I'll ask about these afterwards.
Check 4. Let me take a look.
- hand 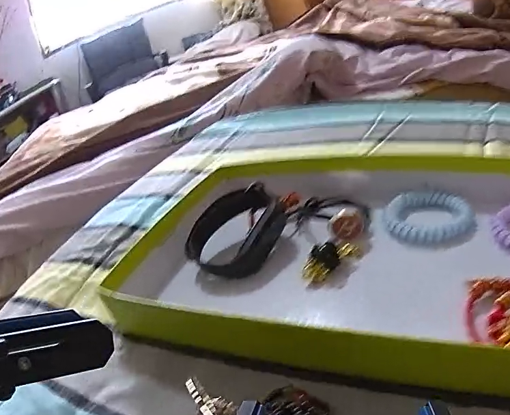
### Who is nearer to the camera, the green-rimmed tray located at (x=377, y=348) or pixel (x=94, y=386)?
Going with the green-rimmed tray located at (x=377, y=348).

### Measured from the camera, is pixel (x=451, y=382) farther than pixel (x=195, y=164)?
no

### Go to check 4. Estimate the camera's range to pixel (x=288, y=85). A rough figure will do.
I'd estimate 0.87 m.

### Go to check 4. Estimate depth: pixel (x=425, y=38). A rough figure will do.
Somewhere near 1.07 m.

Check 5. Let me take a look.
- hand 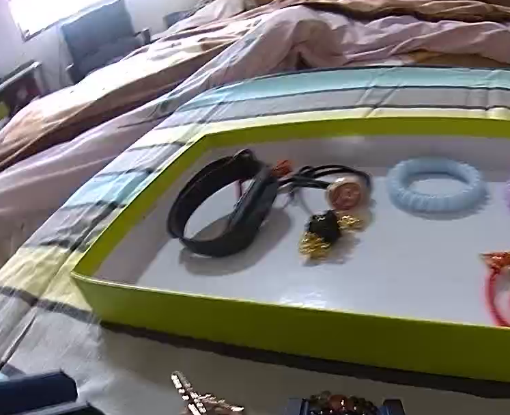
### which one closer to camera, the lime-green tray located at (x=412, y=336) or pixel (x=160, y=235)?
The lime-green tray located at (x=412, y=336), I think.

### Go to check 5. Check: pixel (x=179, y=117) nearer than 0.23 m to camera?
no

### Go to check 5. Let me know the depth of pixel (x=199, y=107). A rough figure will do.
0.51 m or so.

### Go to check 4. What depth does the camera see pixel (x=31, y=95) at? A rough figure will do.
It's 2.37 m away.

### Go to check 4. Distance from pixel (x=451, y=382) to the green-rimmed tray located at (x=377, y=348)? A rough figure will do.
I get 0.03 m.

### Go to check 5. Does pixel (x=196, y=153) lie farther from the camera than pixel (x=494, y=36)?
no

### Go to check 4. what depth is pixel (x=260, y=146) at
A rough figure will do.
It's 0.45 m away.

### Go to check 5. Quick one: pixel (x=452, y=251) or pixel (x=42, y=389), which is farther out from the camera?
It would be pixel (x=452, y=251).

